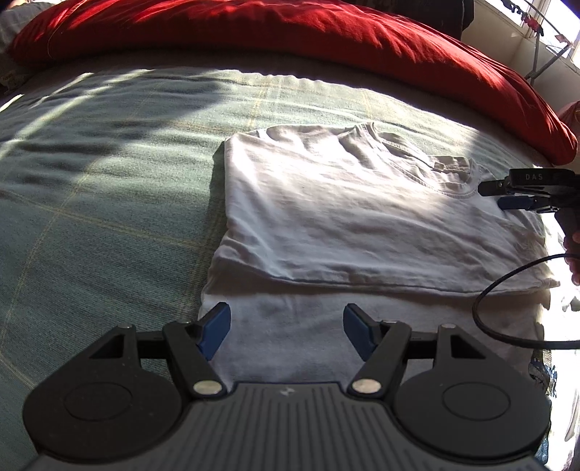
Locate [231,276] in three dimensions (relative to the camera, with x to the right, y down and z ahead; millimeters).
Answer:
(-38, 22, 183)

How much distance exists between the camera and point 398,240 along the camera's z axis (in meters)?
0.224

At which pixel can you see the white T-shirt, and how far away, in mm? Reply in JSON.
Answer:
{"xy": [363, 210], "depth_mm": 235}

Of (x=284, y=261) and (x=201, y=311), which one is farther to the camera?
(x=284, y=261)

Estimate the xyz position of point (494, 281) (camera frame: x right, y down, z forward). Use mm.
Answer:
(211, 37, 212)

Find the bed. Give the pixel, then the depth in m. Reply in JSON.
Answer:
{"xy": [109, 181], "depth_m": 0.217}

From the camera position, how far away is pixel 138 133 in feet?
0.858

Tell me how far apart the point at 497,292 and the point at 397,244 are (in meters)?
0.124

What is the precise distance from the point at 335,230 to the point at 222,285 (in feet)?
0.330

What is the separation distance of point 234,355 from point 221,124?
24.9 cm

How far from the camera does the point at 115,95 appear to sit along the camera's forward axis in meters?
0.308

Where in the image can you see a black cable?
[512,340]

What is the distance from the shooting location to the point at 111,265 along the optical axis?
0.174 m

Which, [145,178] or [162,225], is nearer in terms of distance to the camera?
[162,225]

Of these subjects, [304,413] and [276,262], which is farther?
[276,262]

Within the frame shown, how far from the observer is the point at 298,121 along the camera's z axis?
0.308 meters

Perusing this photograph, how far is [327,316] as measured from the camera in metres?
0.180

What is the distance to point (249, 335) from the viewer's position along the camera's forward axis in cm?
16.7

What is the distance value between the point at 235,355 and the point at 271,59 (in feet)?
1.617

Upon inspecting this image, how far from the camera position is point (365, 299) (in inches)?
7.48
